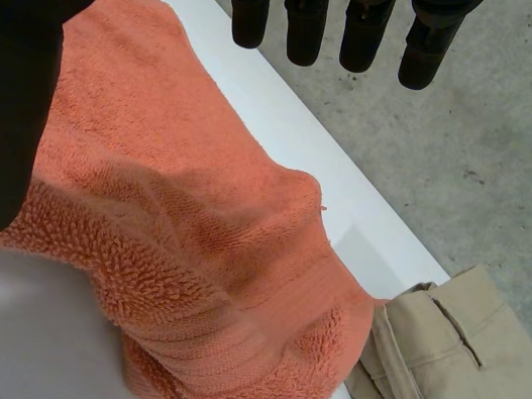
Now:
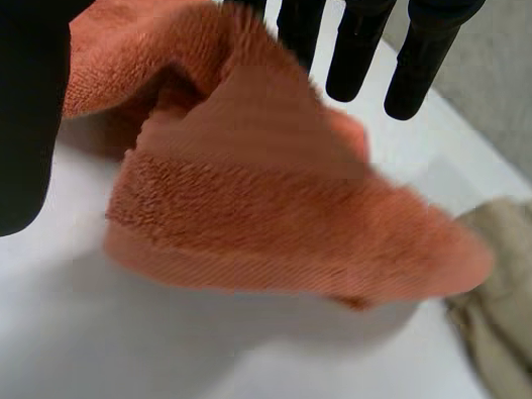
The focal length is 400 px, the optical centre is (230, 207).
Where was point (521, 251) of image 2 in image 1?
[434, 353]
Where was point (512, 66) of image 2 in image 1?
[417, 140]
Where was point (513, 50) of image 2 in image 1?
[418, 125]
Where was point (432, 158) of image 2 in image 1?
[345, 227]
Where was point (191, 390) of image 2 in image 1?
out of view
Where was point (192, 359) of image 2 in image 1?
out of view
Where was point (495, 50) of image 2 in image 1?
[402, 123]
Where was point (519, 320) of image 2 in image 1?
out of view
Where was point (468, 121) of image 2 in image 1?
[378, 187]
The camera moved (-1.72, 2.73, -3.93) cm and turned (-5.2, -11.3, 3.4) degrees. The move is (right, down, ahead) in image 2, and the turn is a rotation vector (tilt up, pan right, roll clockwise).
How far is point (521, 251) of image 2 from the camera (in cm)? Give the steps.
Match in image 1: (434, 353)
Lens distortion: small
Corrected for the turn = (434, 353) rotated by (5.2, 11.3, -3.4) degrees = (546, 314)
Disparity in y = 314 − 251 = 63 px
Pixels from centre = 314 − 207 = 107 px
Depth = (focal length × move down − pixels from centre × move ahead) ÷ disparity = (400 × 2.73 − 107 × (-3.93)) ÷ 63 = (1092 − (-420.51)) ÷ 63 = 1512.51 ÷ 63 = 24.0 cm
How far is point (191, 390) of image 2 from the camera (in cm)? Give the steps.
Match in image 1: out of view, so can't triangulate
Depth by eye ≈ 16.2 cm
